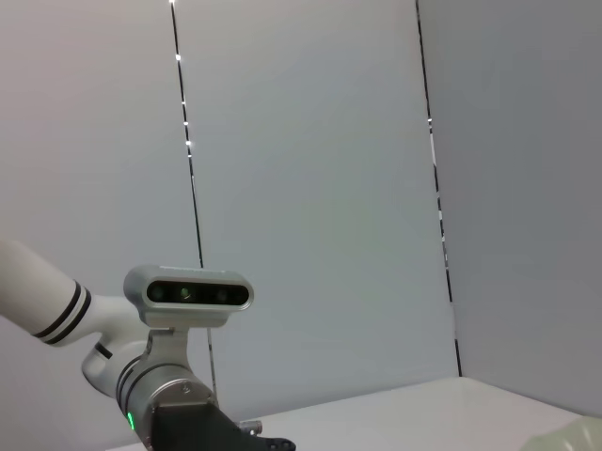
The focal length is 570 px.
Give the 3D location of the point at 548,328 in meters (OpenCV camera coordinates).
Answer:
(0.319, 0.135, 0.759)

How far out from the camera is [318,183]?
0.919 meters

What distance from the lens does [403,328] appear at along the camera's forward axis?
37.18 inches

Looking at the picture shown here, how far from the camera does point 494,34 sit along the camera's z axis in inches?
31.72

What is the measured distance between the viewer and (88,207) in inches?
32.60

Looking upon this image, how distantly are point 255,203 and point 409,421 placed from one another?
390 mm

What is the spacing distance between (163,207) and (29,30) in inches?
12.27

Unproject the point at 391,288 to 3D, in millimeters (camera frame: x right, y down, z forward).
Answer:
(140, 103, 942)

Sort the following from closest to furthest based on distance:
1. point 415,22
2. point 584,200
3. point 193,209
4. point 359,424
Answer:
point 584,200
point 359,424
point 193,209
point 415,22

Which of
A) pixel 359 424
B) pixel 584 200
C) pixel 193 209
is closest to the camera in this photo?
pixel 584 200

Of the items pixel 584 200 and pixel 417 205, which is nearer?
pixel 584 200

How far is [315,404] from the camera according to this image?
90.3 cm

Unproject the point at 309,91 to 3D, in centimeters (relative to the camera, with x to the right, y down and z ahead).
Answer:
(0.4, -21.9, 92.2)

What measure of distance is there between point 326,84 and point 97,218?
1.359 ft

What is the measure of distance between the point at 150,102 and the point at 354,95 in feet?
1.062

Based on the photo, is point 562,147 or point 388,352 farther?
point 388,352

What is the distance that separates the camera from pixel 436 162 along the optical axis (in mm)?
968

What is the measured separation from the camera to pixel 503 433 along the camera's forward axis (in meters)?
0.683

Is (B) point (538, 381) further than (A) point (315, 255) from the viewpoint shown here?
No

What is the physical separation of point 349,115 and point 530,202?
12.67 inches

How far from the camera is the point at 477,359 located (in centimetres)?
91.6

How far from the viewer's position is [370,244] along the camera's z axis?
0.937 meters

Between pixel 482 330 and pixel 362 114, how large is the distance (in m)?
0.396
